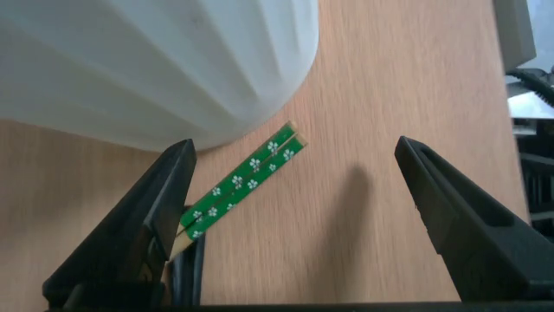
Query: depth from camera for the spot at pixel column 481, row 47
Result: Estimated at 151 millimeters.
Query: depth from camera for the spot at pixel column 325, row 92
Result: Estimated at 153 millimeters.
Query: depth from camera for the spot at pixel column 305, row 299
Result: Estimated at 143 millimeters.
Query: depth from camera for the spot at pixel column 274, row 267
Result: Estimated at 146 millimeters.
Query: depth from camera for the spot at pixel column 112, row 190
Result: Estimated at 143 millimeters.
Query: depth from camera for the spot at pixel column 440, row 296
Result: Estimated at 143 millimeters.
